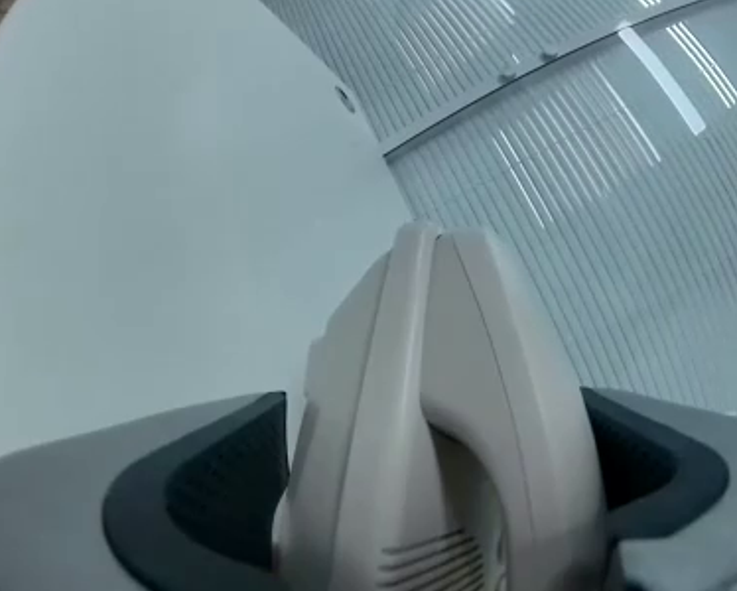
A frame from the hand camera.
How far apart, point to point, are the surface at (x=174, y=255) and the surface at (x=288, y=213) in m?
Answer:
0.122
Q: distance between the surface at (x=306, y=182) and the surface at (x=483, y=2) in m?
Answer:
0.708
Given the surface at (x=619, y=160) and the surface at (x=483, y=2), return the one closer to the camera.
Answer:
surface at (x=619, y=160)
